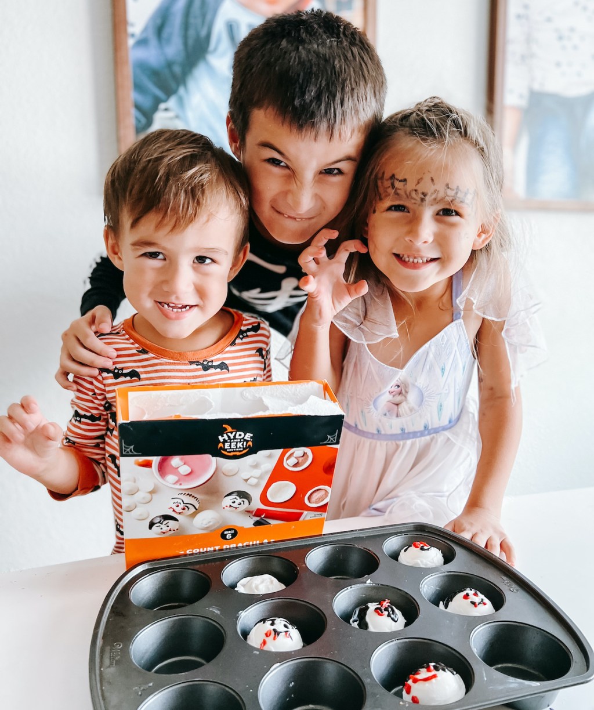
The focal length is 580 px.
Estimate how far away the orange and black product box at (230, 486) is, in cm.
63.2
